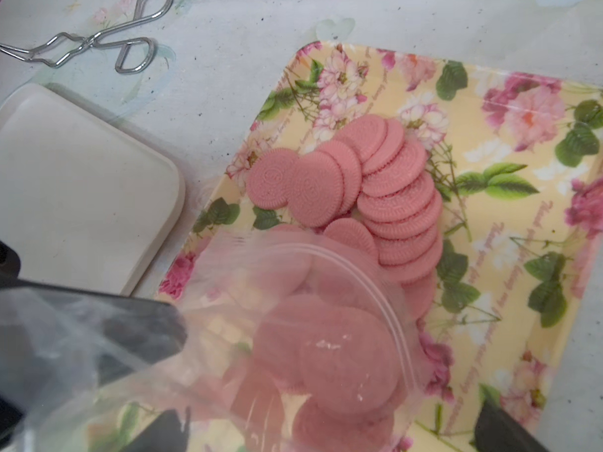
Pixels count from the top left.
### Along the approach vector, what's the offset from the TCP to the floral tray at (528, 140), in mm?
Roughly 131 mm.

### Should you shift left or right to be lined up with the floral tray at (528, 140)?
Right, no doubt.

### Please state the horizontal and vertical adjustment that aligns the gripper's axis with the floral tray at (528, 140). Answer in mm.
It's 110 mm right and 47 mm up in the gripper's frame.

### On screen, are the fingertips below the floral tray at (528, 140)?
Yes.

